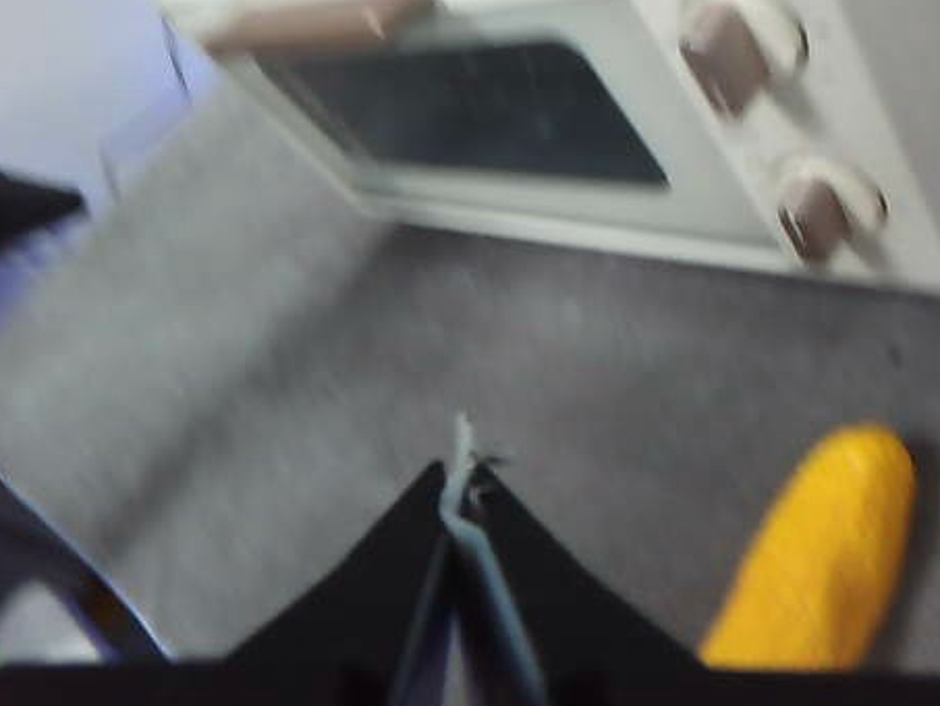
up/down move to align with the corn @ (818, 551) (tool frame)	down: 10 centimeters
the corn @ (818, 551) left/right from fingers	right: 11 centimeters
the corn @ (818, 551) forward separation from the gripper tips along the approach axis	13 centimeters
